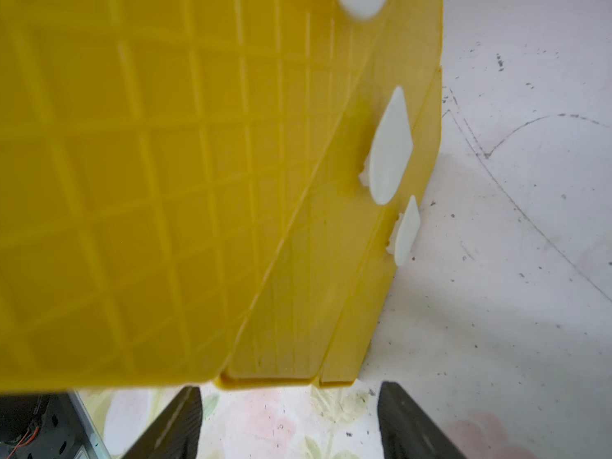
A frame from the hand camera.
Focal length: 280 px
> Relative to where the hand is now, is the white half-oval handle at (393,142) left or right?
I'm going with right.
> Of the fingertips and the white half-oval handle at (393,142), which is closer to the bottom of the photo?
The fingertips are nearer the bottom of the photo than the white half-oval handle at (393,142).
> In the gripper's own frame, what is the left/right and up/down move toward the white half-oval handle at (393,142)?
It's 4.1 cm right and 7.1 cm up.
